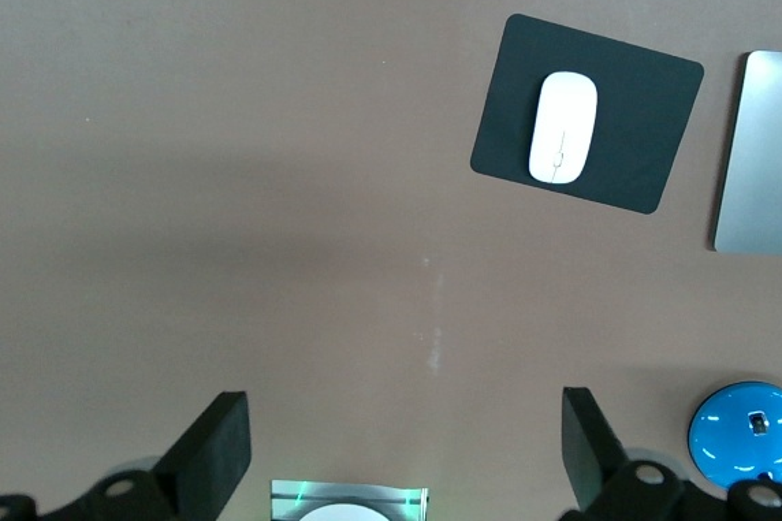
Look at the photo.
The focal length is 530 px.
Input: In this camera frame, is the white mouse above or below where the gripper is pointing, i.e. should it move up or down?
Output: Nudge it up.
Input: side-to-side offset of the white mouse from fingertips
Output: Approximately 5.3 inches right.
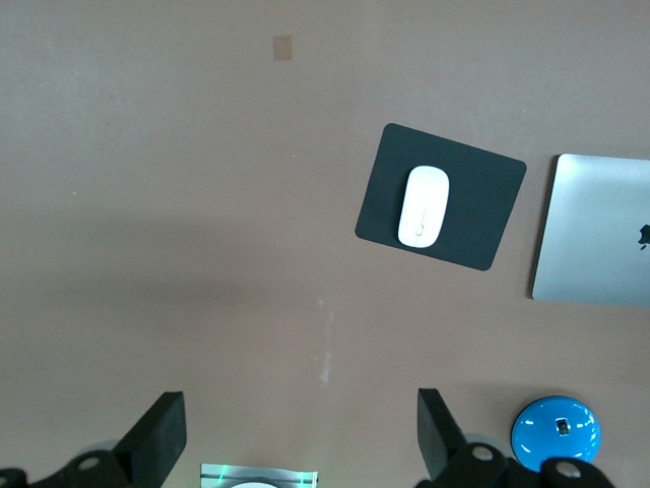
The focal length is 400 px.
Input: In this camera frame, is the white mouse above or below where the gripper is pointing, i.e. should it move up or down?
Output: Nudge it up.
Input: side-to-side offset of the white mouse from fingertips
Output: Approximately 5.6 inches right.
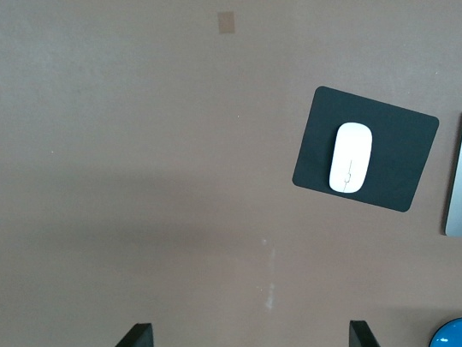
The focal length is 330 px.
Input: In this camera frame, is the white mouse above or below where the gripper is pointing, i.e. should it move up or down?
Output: Nudge it up.
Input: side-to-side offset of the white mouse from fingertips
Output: Approximately 5.3 inches right.
